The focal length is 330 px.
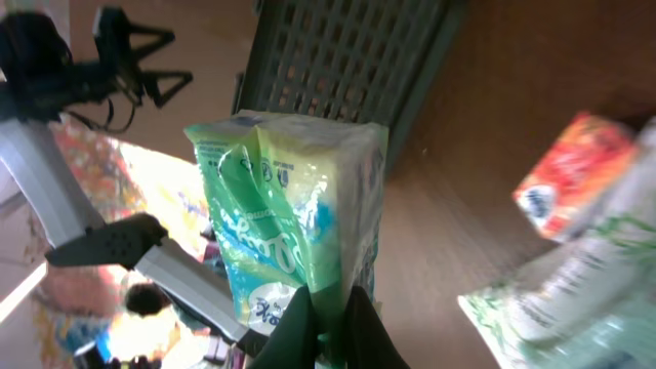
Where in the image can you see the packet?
[297, 215]

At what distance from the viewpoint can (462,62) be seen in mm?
441

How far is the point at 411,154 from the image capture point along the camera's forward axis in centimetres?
51.6

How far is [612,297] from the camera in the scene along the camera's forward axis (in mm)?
173

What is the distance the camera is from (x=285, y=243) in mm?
98

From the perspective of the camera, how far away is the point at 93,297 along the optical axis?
3061mm

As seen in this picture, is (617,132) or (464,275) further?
(464,275)

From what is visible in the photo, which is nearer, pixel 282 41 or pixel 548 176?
pixel 548 176

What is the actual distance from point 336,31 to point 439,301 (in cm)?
37.1

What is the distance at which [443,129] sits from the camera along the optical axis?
1.449 ft

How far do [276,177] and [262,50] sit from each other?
42.0 cm

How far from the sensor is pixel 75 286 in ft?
9.885

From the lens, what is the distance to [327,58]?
0.479 meters

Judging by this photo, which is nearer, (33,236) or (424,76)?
(424,76)

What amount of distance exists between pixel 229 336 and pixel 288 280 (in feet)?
1.567

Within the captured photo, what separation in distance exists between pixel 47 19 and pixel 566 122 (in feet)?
2.127

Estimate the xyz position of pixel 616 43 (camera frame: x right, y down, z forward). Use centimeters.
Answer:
(20.8, -10.0, 23.5)

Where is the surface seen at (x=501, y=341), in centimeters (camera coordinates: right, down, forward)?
(12.5, 11.2, 23.2)
